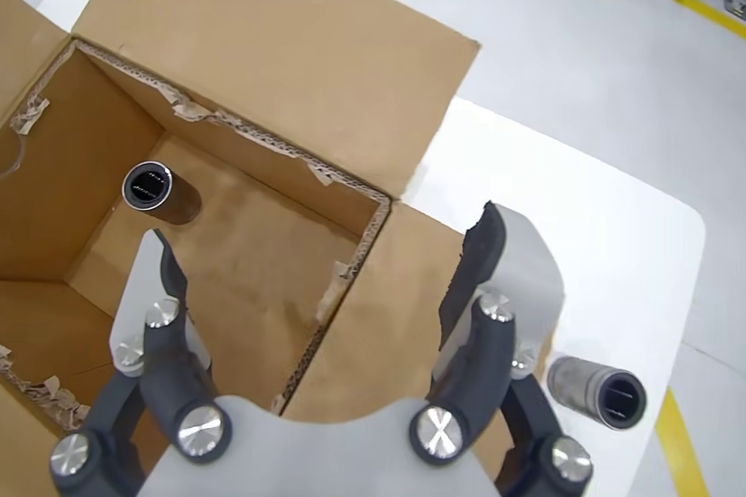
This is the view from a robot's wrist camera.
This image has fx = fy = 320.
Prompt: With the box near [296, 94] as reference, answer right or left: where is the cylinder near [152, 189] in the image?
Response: left

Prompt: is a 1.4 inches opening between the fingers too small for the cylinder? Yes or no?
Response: Yes.

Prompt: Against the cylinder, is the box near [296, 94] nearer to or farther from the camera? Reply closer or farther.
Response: closer

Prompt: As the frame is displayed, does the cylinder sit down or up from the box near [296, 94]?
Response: down

